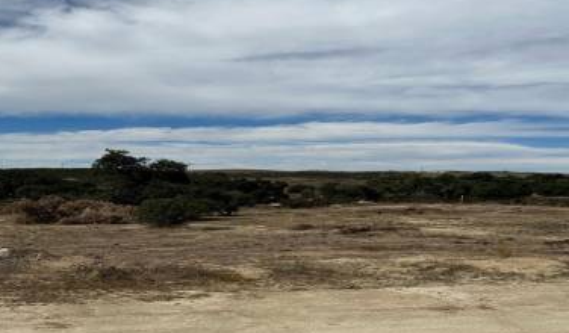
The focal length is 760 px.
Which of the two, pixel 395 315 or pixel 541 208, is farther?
pixel 541 208

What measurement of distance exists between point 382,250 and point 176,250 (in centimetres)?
506

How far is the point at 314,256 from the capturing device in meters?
17.0

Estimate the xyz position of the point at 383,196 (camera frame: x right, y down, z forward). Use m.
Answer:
(7.47, 2.23, 57.14)

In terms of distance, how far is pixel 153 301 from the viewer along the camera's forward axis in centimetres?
1108

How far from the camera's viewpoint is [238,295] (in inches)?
461

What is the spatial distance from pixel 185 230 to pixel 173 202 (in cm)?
363

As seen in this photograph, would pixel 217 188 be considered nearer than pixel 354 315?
No

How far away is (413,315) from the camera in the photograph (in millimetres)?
10131

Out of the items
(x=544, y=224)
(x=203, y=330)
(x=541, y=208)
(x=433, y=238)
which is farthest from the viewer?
(x=541, y=208)

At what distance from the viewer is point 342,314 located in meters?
10.2

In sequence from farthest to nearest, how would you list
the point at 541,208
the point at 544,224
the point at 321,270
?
the point at 541,208
the point at 544,224
the point at 321,270

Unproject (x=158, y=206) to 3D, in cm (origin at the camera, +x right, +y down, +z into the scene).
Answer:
(-487, 156, 2975)

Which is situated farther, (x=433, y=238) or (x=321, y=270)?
(x=433, y=238)

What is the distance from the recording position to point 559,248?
1911 cm

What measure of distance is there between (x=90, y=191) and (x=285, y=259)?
3211 cm

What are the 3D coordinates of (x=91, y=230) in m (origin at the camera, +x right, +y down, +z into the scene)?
(-6.66, 2.23, 26.75)

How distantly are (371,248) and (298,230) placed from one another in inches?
307

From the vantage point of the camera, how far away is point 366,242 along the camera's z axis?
2083 centimetres

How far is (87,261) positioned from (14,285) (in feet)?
11.1

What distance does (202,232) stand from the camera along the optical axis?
2608 cm

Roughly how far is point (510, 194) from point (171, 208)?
108 ft

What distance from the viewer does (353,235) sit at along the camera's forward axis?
24148 mm
